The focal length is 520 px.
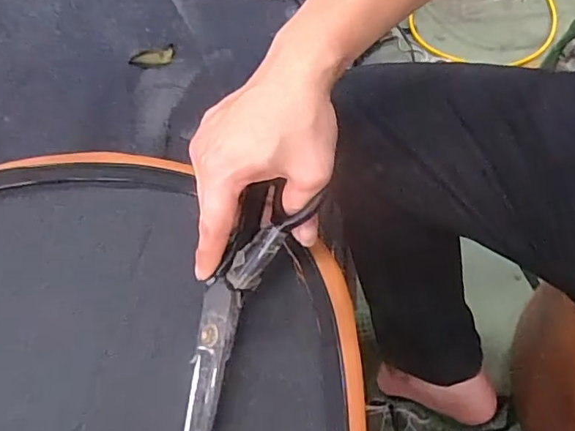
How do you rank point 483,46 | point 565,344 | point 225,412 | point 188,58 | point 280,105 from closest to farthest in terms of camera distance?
point 280,105, point 225,412, point 565,344, point 188,58, point 483,46

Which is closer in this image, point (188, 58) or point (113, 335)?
point (113, 335)

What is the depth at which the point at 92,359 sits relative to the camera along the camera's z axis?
44.2 cm

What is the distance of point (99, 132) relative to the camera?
0.678m

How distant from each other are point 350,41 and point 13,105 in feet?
1.766

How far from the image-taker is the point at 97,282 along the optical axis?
451 mm

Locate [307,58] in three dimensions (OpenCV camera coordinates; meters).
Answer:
(0.013, -0.103, 0.327)

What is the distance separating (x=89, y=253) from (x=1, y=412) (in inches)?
4.72

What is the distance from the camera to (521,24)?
1065 mm

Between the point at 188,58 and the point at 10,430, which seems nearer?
the point at 10,430

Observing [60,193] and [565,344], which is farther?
[565,344]

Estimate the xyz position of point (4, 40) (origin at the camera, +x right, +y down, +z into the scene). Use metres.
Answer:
(-0.385, -0.246, 0.733)

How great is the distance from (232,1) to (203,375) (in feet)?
1.708

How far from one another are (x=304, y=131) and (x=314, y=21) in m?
0.075

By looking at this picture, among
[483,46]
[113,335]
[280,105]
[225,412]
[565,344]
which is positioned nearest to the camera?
[280,105]

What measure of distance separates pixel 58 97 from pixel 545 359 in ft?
2.229

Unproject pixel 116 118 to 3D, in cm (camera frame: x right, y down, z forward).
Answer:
(-21.5, -13.0, 68.1)

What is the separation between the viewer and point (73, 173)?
0.457 meters

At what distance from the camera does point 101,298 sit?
0.450 metres

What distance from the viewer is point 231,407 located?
0.405 meters

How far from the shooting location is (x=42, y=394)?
43.3 centimetres

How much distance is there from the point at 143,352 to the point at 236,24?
0.443m

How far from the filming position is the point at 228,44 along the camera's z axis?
2.238 feet
